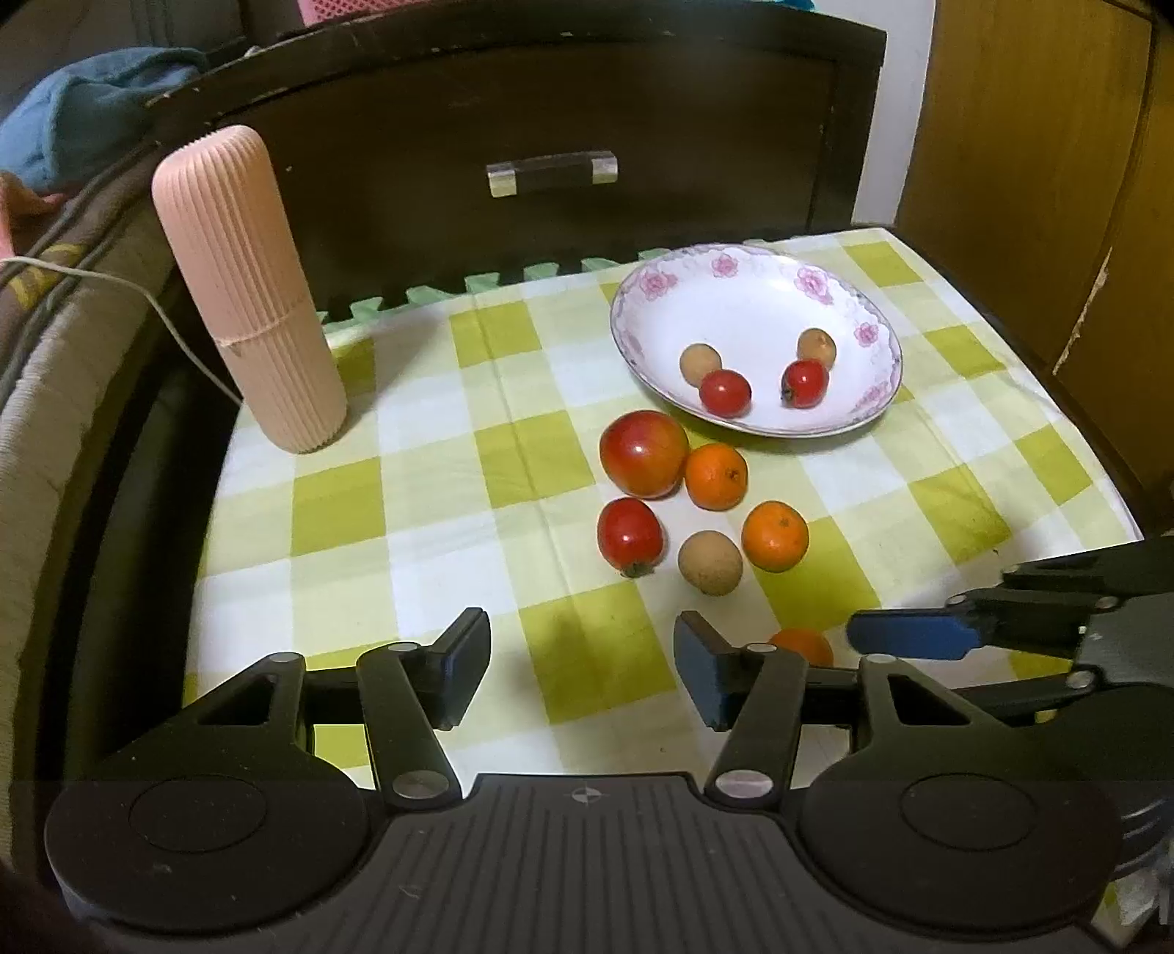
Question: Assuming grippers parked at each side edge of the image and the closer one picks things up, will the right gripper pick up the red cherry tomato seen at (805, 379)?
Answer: Yes

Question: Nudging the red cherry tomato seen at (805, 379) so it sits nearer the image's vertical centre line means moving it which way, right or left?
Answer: Left

